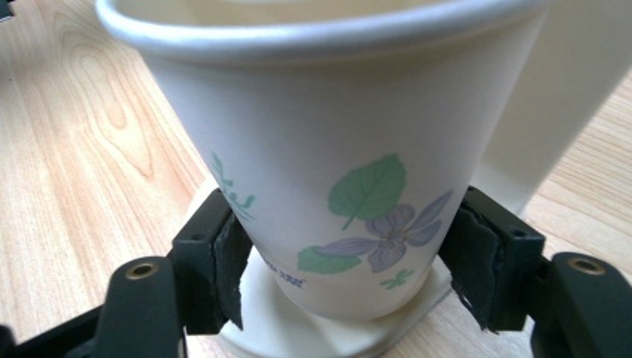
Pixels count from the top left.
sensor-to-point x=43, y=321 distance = 12.2 cm
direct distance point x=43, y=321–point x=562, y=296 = 16.4 cm
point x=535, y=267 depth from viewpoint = 6.6 cm
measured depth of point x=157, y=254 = 13.5 cm
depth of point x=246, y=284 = 10.0 cm
